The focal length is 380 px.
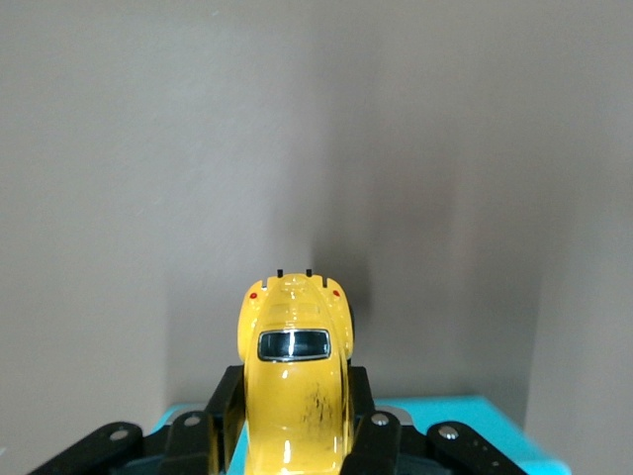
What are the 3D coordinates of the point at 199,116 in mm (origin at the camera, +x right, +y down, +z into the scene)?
(-94, -98, 299)

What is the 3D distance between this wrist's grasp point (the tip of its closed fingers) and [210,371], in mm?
197

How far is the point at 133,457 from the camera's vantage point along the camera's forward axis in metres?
0.10

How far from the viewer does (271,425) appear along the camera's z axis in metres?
0.14

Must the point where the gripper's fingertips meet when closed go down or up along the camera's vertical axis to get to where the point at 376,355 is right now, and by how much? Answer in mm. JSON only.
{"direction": "down", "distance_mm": 40}

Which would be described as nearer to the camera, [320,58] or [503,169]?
[320,58]

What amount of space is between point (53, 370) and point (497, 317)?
0.39 m

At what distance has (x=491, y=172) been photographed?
0.33m

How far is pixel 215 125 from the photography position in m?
0.30

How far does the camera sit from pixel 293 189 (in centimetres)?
31.5

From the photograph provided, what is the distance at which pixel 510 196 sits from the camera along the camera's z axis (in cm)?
33.2

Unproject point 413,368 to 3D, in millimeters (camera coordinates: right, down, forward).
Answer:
(86, 116, 350)

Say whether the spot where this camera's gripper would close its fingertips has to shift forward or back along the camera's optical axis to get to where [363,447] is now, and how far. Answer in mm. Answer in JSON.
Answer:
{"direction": "back", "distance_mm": 65}

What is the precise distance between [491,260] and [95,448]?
0.32 m

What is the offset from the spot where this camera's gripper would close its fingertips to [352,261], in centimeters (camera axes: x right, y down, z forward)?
(3.9, -4.5, 16.4)

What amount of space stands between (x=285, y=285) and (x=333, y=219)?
6.82 inches

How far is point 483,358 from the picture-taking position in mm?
355

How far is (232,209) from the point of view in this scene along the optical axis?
31.3cm

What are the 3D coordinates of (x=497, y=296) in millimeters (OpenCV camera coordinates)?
(161, 49, 346)

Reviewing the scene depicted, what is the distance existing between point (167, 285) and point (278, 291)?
20.0cm

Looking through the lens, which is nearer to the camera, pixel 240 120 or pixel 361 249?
pixel 240 120

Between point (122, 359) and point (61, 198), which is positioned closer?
point (61, 198)

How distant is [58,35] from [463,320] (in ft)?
1.31

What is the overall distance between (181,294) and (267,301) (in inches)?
7.68

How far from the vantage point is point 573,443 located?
0.38m
